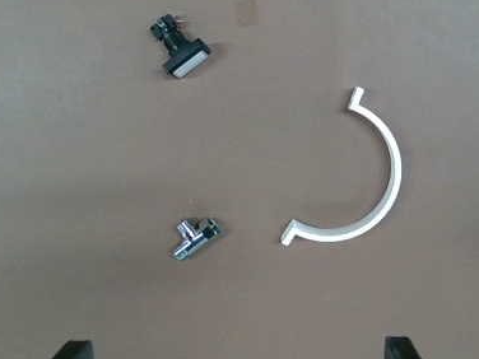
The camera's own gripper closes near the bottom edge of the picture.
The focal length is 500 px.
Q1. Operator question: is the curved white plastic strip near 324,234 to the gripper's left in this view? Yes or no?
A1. no

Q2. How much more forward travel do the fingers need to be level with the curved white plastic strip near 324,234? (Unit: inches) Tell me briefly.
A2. Roughly 15.5 inches ahead of the tips.

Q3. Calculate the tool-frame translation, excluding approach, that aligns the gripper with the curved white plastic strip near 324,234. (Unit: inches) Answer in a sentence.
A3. Shift 2.7 inches to the right and 2.1 inches down.

